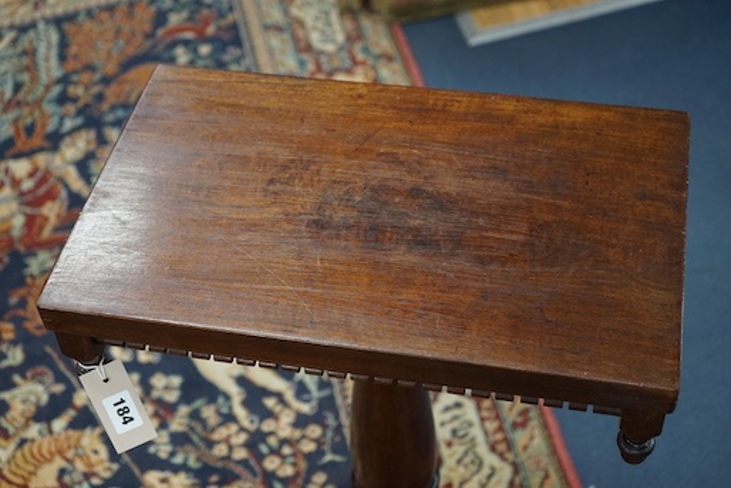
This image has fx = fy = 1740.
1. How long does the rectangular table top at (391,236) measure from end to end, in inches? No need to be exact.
About 18 inches.
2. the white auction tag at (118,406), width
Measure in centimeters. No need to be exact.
Probably around 4 centimeters.
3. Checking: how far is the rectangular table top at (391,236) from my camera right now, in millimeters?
About 1347 millimeters.
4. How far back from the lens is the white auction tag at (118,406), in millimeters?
Approximately 1404 millimeters.
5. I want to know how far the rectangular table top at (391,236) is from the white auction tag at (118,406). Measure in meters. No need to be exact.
Straight line: 0.26 meters.
